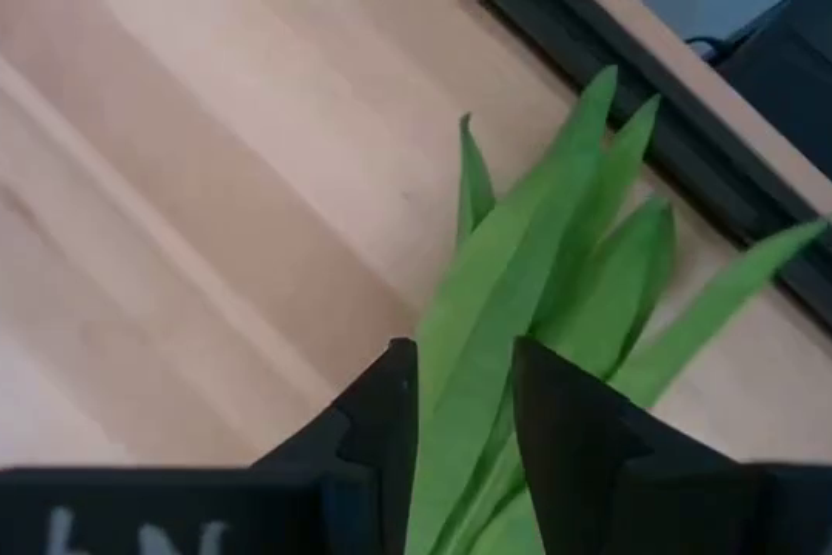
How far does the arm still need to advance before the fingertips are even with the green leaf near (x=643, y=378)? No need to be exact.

5 cm

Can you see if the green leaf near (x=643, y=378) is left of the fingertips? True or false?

false

